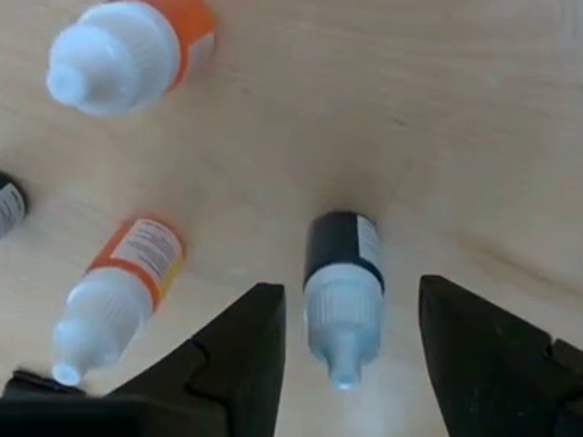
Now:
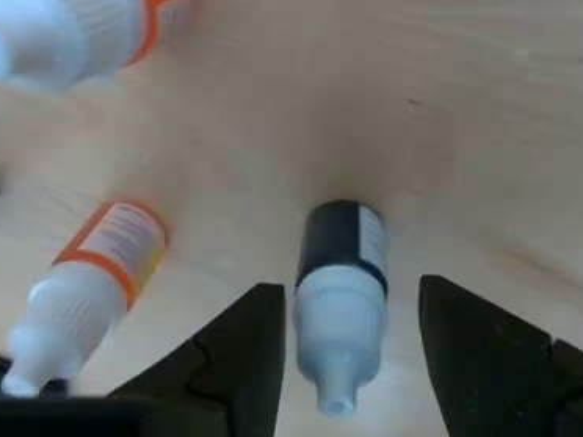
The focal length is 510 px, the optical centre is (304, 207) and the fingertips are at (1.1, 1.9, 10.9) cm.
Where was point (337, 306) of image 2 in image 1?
[342, 296]
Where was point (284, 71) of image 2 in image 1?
[289, 99]
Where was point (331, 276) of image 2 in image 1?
[335, 273]
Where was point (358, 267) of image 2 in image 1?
[358, 265]
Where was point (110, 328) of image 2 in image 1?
[139, 326]
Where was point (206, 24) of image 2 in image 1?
[224, 60]
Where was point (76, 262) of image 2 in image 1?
[108, 268]
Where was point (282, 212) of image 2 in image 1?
[287, 223]
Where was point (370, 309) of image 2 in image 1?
[370, 299]
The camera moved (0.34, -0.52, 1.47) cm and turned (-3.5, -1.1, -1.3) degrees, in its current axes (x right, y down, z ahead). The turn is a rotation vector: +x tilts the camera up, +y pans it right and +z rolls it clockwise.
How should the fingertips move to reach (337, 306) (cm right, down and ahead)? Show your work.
Match in image 1: (342, 296)
Lens distortion: small
Without the rotation = (342, 296) rotated by (3.5, 1.1, 1.3) degrees = (350, 265)
Parallax in y = 265 - 306 = -41 px
Pixels from centre = 265 - 207 = 58 px
Depth = (focal length * move down - pixels from centre * move ahead) / parallax = (510 * (-0.52) - 58 * 1.47) / (-41) = (-265.2 - 85.26) / (-41) = -350.46 / (-41) = 8.5 cm
Right of the camera = (x - centre x) * depth / focal length = (337 - 304) * 8.5 / 510 = 0.6 cm
Down from the camera = (y - centre y) * depth / focal length = (306 - 207) * 8.5 / 510 = 1.6 cm
Offset = (right, down, depth) - fingertips = (0.6, 1.6, 8.5) - (1.1, 1.9, 10.9) = (-0.5, -0.3, -2.4) cm
Would the fingertips close on that exact spot? maybe
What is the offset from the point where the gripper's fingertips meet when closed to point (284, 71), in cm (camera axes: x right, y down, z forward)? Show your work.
Match in image 1: (289, 99)
Lens distortion: small
Without the rotation = (289, 99) rotated by (3.5, 1.1, 1.3) degrees = (301, 66)
Parallax in x = 301 - 284 = 17 px
Pixels from centre = 301 - 304 = -3 px
Depth = (focal length * move right - pixels from centre * move ahead) / parallax = (510 * 0.34 - (-3) * 1.47) / 17 = (173.4 - (-4.41)) / 17 = 177.81 / 17 = 10.5 cm
Right of the camera = (x - centre x) * depth / focal length = (284 - 304) * 10.5 / 510 = -0.4 cm
Down from the camera = (y - centre y) * depth / focal length = (71 - 207) * 10.5 / 510 = -2.8 cm
Offset = (right, down, depth) - fingertips = (-0.4, -2.8, 10.5) - (1.1, 1.9, 10.9) = (-1.5, -4.7, -0.4) cm
Would the fingertips close on that exact spot? no
